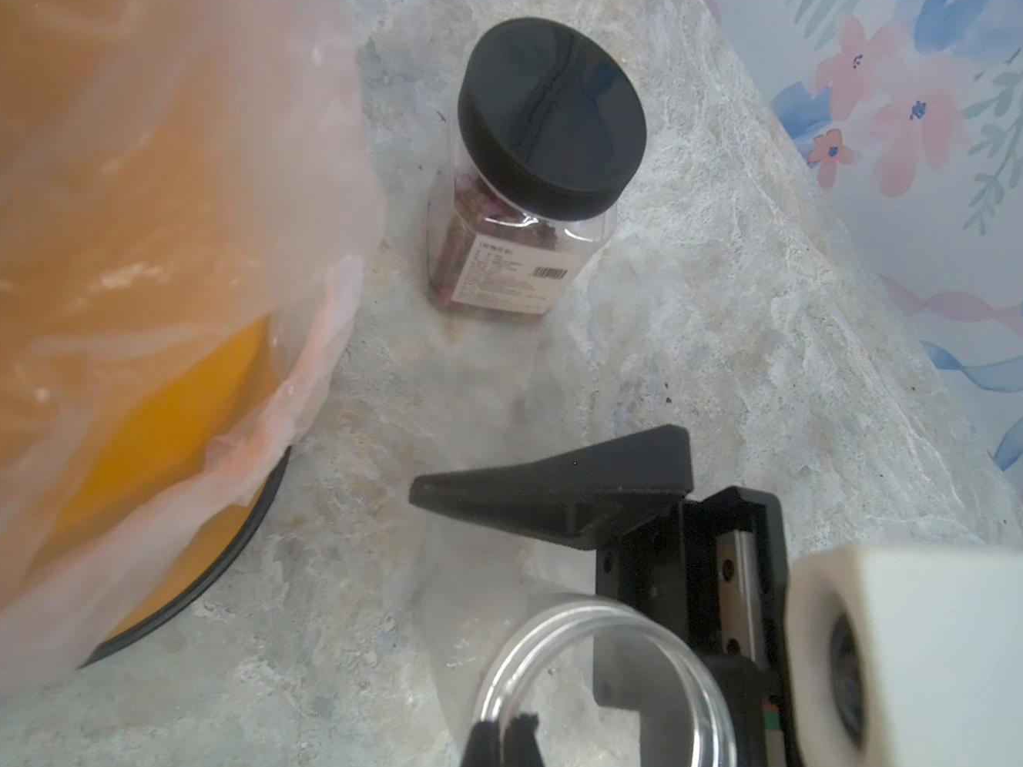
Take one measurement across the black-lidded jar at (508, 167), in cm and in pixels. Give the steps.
Real size ≈ 7.7 cm
Edge pixels: (449, 151), (617, 199)
Size in pixels = sqrt((617 - 449)^2 + (199 - 151)^2) = 175 px
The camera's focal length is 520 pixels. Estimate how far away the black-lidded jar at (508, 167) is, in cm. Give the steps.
Distance from the camera = focal length * real size / size in pixels = 520 * 7.7 / 175 = 22.9 cm
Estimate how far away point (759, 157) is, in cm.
43.5
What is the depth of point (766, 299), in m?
0.40
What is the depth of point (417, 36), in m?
0.35
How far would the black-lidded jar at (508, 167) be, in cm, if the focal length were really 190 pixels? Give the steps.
Distance from the camera = focal length * real size / size in pixels = 190 * 7.7 / 175 = 8.4 cm
